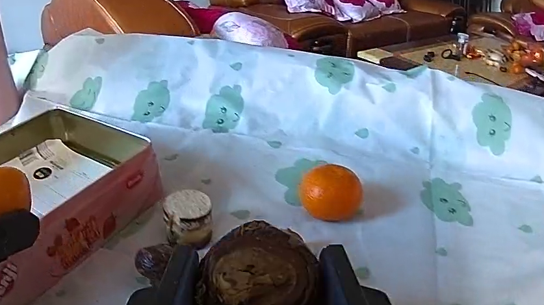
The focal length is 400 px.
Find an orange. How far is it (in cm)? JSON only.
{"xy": [328, 191], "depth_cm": 27.8}
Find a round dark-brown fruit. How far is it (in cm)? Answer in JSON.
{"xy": [259, 284], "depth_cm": 10.0}
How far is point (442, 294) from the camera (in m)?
0.222
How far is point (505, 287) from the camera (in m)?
0.220
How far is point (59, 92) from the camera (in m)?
0.484
